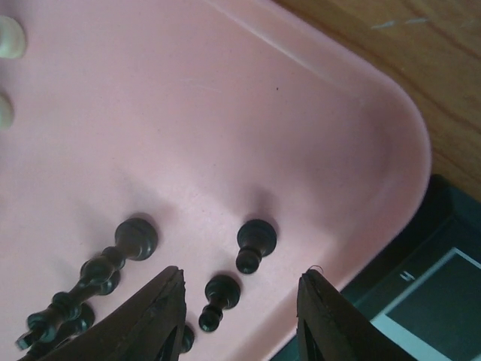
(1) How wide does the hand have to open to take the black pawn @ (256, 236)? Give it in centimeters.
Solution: 1.4 centimeters.
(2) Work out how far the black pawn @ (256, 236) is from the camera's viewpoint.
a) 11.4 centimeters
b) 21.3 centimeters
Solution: a
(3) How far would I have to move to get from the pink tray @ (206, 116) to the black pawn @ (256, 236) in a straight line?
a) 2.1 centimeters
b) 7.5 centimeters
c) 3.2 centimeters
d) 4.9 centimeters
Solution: d
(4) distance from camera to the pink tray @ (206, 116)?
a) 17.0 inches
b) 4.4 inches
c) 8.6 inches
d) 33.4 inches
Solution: b
